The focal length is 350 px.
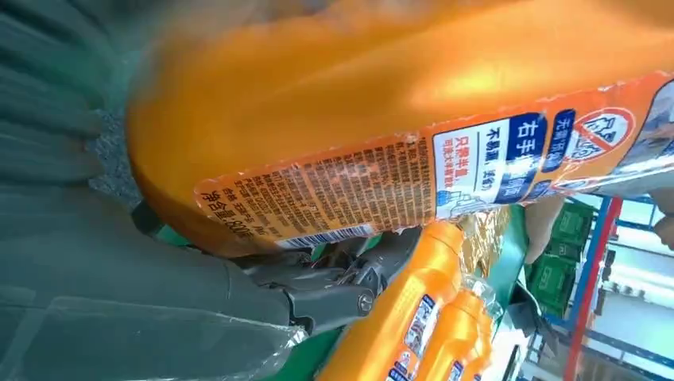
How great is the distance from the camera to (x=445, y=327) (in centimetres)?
39.4

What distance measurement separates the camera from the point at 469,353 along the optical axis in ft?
1.35

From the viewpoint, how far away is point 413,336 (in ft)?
0.97
